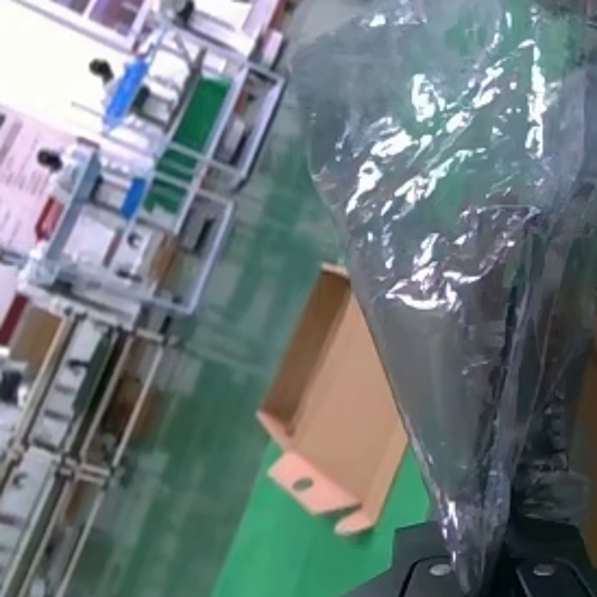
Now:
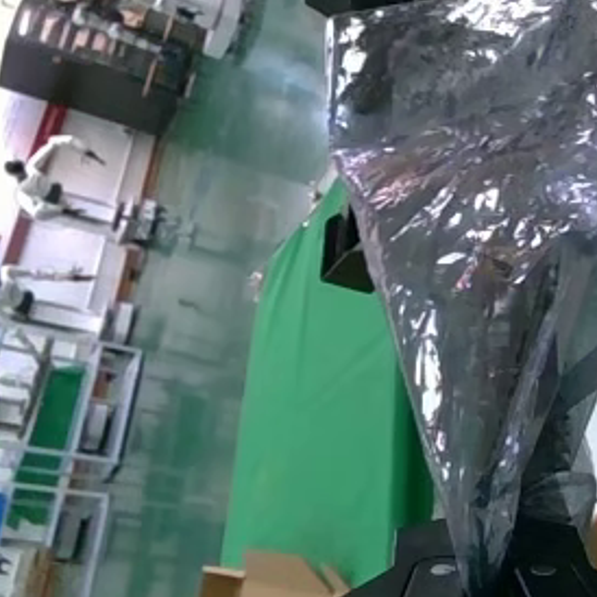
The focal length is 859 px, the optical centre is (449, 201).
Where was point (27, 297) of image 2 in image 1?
[188, 5]
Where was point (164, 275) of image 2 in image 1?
[317, 13]
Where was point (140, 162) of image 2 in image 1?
out of view
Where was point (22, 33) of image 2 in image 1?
out of view
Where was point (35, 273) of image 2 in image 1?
out of view
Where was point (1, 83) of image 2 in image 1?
out of view
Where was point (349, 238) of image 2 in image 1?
out of view
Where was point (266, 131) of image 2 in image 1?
out of view
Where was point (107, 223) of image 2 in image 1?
out of view
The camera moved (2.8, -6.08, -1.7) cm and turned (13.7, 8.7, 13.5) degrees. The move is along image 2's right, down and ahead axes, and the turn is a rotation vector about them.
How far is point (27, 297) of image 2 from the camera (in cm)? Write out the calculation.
In image 1: (188, 5)
Lens distortion: small
Corrected for the turn = (188, 5) rotated by (-13.7, -8.7, -13.5) degrees = (27, 291)
Parallax in y = 291 - 297 = -6 px, too small to triangulate
Depth: about 660.8 cm
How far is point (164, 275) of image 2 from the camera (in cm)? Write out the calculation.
In image 1: (317, 13)
Lens distortion: small
Corrected for the turn = (317, 13) rotated by (-13.7, -8.7, -13.5) degrees = (166, 269)
Parallax in y = 269 - 275 = -6 px, too small to triangulate
Depth: about 668.0 cm
